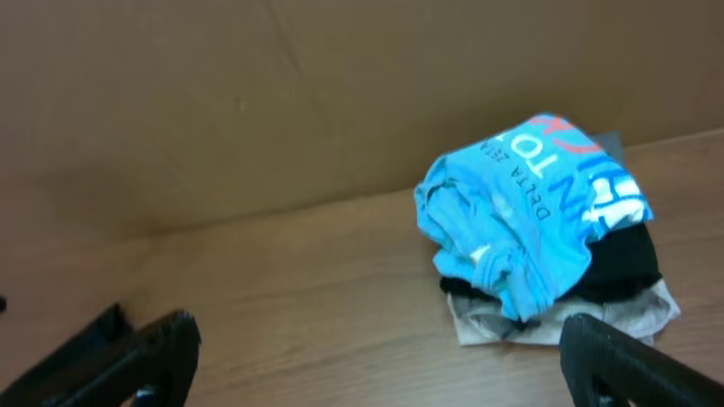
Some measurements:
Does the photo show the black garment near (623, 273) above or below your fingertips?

Above.

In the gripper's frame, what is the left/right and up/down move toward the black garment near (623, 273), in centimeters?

24.9 centimeters right, 17.1 centimeters down.

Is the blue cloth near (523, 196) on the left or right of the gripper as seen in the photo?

Right.

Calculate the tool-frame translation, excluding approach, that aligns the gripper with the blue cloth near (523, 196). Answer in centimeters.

16.6 centimeters right, 12.2 centimeters down.

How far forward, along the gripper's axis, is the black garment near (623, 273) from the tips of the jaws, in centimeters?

25.4 centimeters.

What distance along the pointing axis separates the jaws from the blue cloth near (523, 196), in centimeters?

33.7 centimeters.

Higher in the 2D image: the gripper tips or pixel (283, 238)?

Pixel (283, 238).

